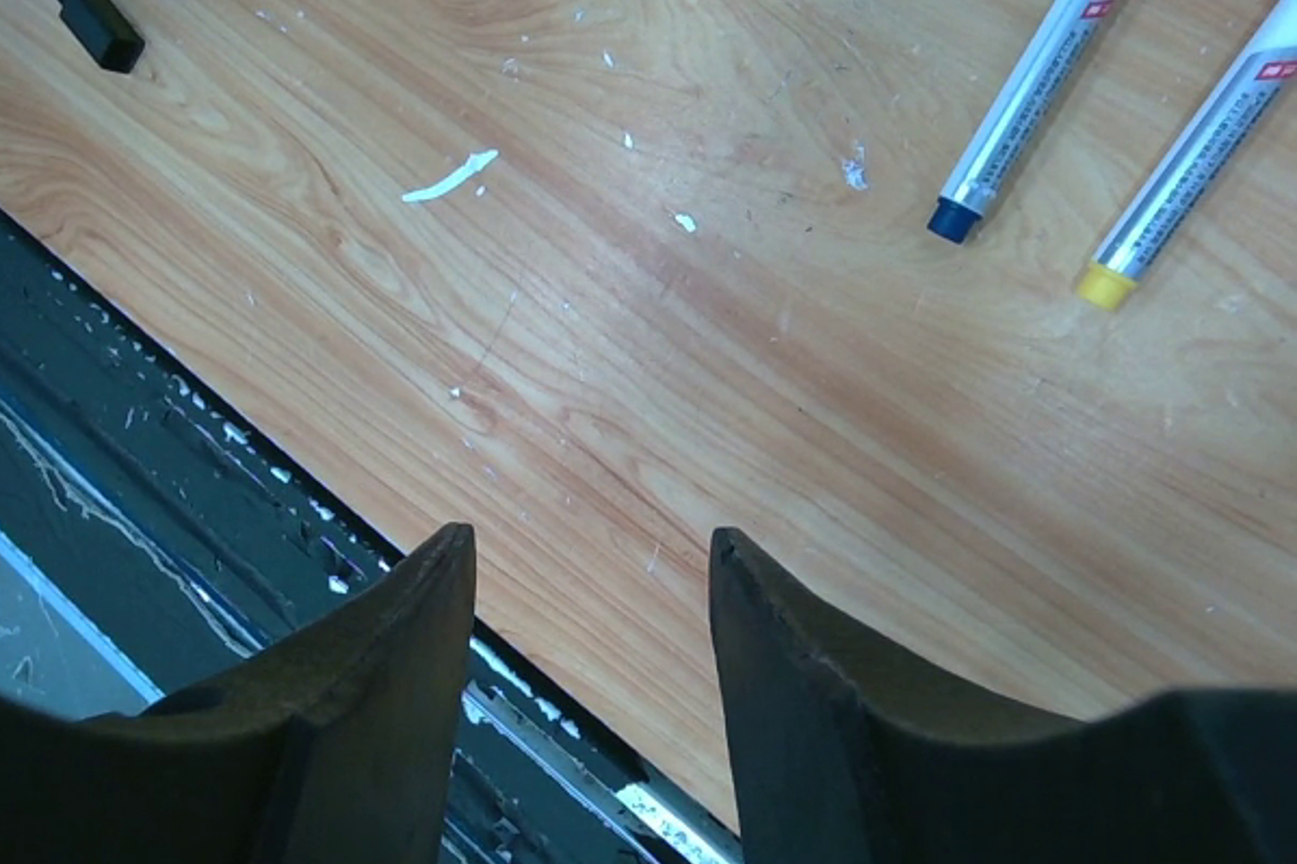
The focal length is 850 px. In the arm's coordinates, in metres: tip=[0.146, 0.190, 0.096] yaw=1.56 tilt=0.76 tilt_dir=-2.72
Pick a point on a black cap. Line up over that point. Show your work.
Black cap: pixel (953, 219)
Going straight down, the gripper lands at: (693, 449)
Error right in the picture ≈ 0.061 m
Error up in the picture ≈ 0.059 m
Picture right, in the arm's axes = (cos(yaw), sin(yaw)) = (cos(1.56), sin(1.56)) = (0.011, 1.000)
Picture up, in the arm's axes = (-sin(yaw), cos(yaw)) = (-1.000, 0.011)
Move = error right × picture right + error up × picture up = 0.061 × (0.011, 1.000) + 0.059 × (-1.000, 0.011) = (-0.058, 0.062) m
Target = tip + move = (0.146, 0.190) + (-0.058, 0.062) = (0.088, 0.252) m
Distance to move = √((-0.058)² + 0.062²) = 0.085 m
Lined up to begin with (within 0.02 m)? 0.085 ≥ 0.02, so no
